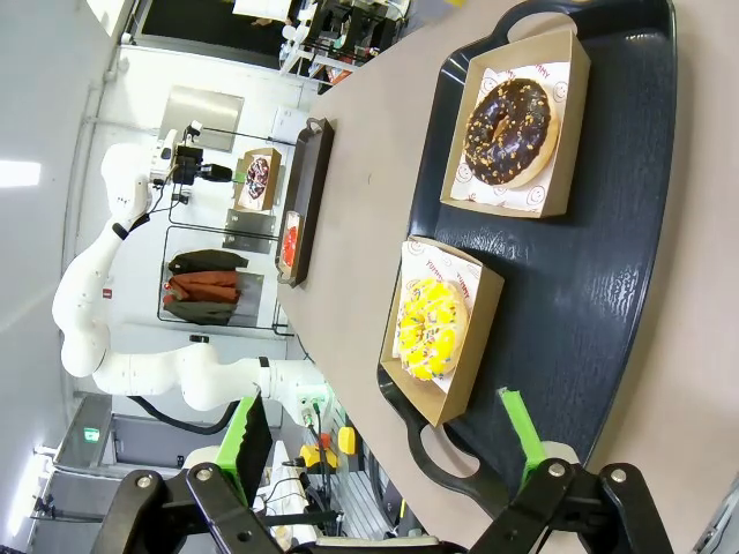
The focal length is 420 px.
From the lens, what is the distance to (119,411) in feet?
12.99

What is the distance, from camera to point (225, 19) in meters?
3.63

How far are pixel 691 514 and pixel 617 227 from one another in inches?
7.23

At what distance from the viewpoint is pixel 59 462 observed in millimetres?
2909

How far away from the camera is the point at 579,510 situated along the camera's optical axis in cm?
8.2

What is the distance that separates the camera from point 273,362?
1.09m

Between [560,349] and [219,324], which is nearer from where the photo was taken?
[560,349]

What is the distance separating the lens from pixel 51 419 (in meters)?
3.13

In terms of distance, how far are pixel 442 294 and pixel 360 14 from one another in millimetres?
2934

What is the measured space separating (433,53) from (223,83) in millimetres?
4060

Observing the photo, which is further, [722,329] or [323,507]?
[323,507]

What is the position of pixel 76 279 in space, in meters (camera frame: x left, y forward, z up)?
(0.648, 0.768, 0.015)

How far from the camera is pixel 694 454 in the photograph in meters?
0.17

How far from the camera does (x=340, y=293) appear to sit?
2.335ft

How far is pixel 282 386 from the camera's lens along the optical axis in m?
1.07

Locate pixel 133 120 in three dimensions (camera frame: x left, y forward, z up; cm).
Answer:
(238.6, 352.4, 167.0)

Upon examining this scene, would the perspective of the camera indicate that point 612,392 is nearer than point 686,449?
No

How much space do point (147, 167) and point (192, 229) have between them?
3.48m

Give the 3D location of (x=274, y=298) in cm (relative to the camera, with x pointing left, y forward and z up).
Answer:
(104.0, 444.8, -12.7)

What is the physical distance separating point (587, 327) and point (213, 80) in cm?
445.5

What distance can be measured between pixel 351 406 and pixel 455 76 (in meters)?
0.47

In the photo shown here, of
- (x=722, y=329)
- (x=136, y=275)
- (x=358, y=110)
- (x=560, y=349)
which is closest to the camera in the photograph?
(x=722, y=329)

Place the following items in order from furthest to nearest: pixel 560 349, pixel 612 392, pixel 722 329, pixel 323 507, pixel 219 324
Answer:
pixel 219 324, pixel 323 507, pixel 560 349, pixel 612 392, pixel 722 329
